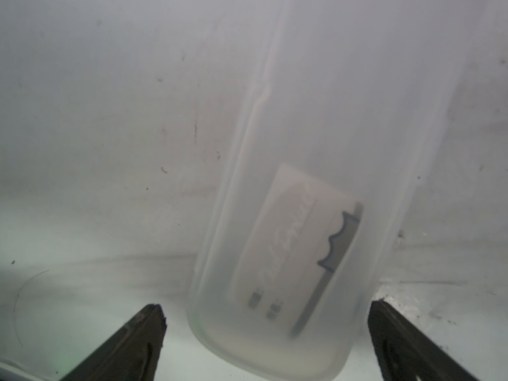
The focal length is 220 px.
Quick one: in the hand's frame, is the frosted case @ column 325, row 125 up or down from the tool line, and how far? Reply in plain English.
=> You'd move 0.066 m up.
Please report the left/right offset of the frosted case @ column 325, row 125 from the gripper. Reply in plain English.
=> 0.031 m to the right or so.
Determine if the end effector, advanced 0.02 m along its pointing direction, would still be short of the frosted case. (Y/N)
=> Y
